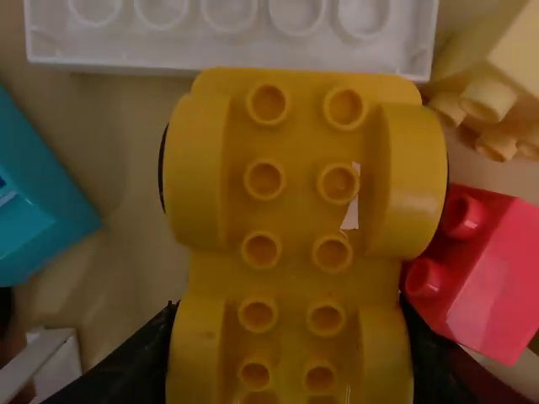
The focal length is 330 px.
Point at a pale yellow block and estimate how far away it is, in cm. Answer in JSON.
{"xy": [497, 59], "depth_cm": 6.4}
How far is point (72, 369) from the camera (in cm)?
10.5
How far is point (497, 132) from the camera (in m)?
0.083
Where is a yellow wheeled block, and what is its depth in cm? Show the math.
Pixel: (299, 211)
Edge pixels: (174, 236), (433, 236)
Size in the image = 433 - 174 = 259 px
True size ≈ 5.3 cm
Depth = focal length * true size / size in the image = 330 * 5.3 / 259 = 6.8 cm
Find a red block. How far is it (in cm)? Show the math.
Pixel: (484, 287)
Edge pixels: (451, 339), (517, 198)
Size in the image = sqrt((517 - 451)^2 + (339 - 198)^2) = 156 px
True size ≈ 3.4 cm
Depth = focal length * true size / size in the image = 330 * 3.4 / 156 = 7.2 cm
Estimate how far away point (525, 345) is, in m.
0.072
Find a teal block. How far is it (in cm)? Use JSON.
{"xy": [42, 203], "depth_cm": 7.6}
